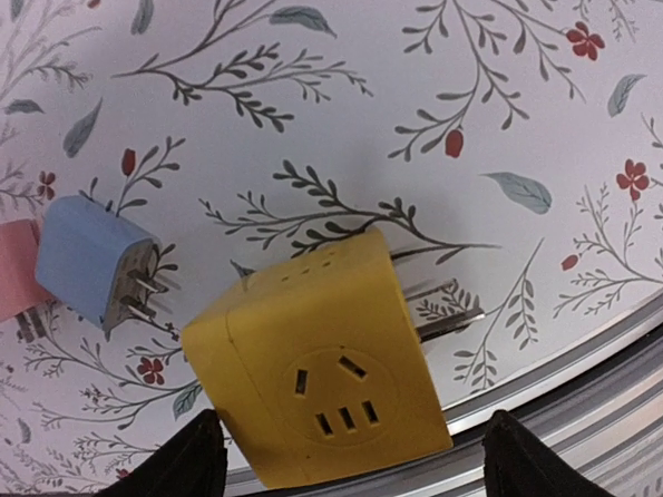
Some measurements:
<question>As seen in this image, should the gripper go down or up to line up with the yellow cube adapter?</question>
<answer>up</answer>
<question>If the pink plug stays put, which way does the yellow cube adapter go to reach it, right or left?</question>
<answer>left</answer>
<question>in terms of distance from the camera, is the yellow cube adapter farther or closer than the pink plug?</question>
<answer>closer</answer>
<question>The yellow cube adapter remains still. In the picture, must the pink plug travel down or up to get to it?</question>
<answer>down</answer>
